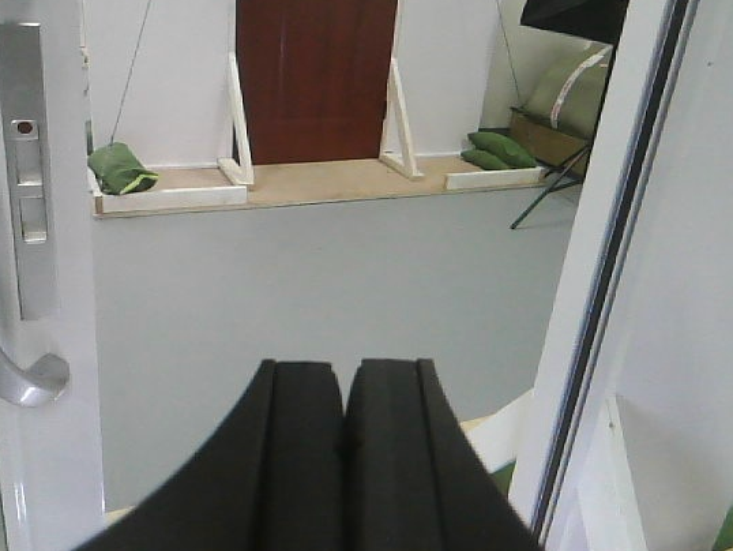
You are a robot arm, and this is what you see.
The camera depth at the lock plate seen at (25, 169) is 45 centimeters.
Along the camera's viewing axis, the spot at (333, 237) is 276 centimeters out.
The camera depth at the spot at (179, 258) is 248 centimeters.
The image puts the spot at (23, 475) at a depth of 55 centimeters.
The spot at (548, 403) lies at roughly 86 centimeters from the camera.
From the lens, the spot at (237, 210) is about 294 centimeters away.
